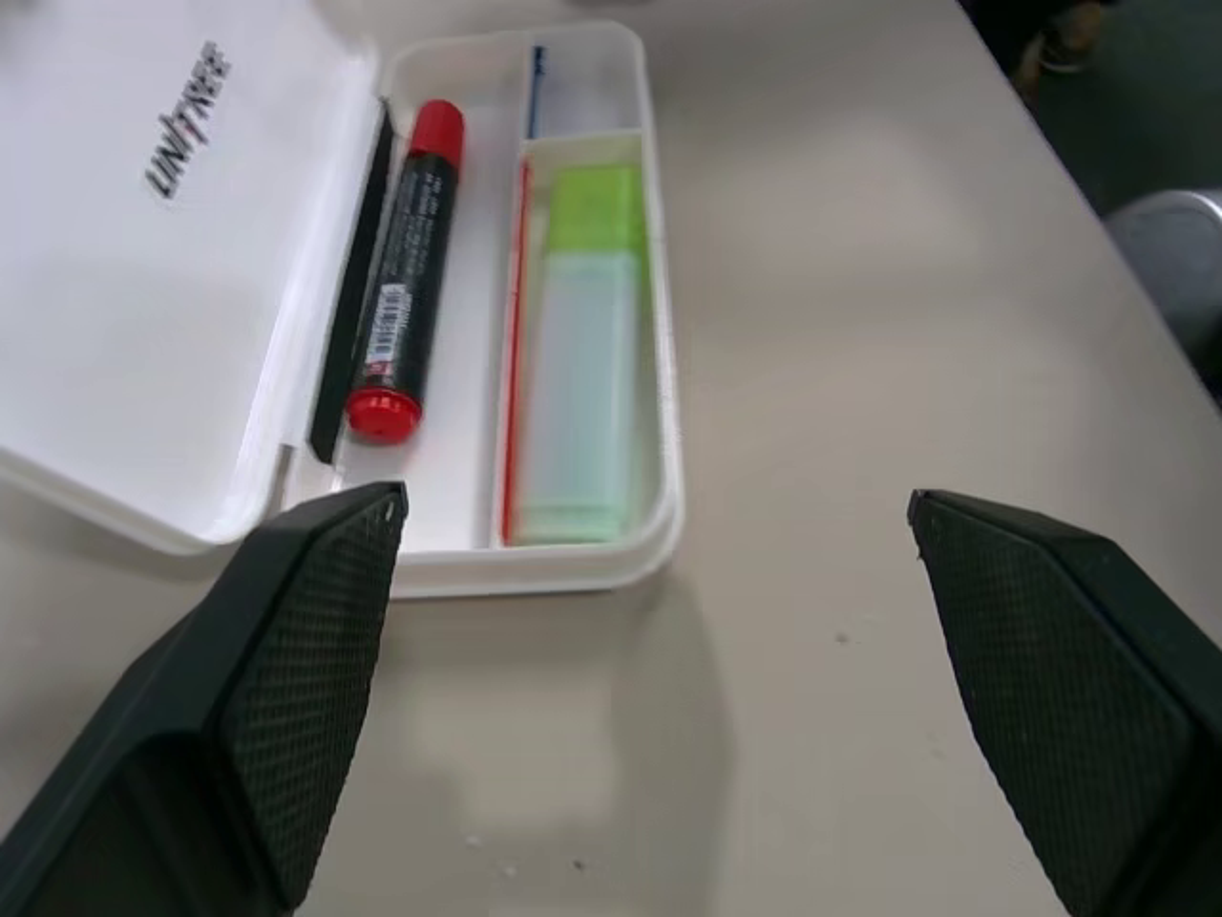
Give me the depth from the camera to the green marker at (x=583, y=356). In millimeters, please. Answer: 187
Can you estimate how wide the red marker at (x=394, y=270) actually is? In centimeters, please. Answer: 1.6
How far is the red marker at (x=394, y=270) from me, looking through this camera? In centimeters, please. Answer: 20.1
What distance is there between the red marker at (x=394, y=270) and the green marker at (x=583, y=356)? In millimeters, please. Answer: 59
